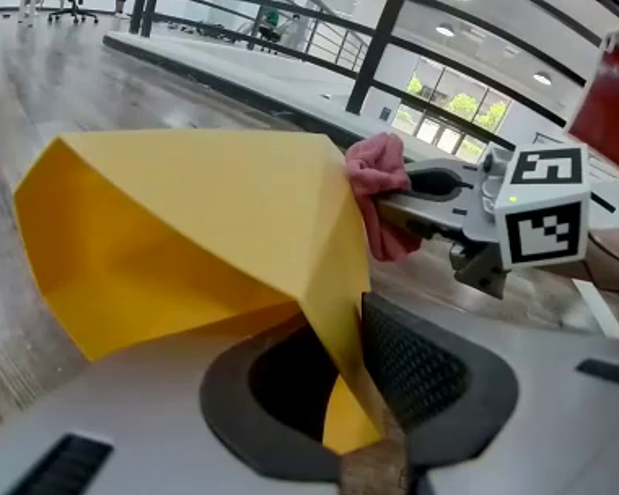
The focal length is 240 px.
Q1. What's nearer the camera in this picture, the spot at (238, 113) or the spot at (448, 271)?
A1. the spot at (448, 271)

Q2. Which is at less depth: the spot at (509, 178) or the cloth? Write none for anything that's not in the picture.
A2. the spot at (509, 178)

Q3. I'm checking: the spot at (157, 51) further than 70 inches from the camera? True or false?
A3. false

